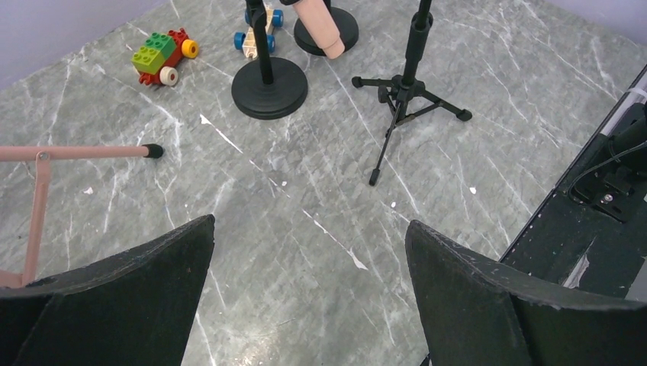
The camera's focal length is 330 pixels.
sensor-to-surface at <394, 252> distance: 39 cm
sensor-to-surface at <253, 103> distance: 47 cm
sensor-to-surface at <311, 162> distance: 45 cm
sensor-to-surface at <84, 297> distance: 7 cm
